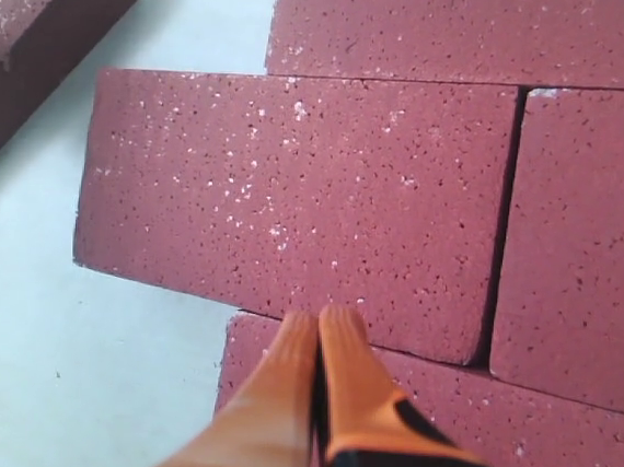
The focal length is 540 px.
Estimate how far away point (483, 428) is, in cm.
21.6
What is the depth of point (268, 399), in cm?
8.0
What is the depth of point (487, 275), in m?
0.222
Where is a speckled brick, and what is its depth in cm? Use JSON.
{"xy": [584, 333], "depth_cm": 20.5}
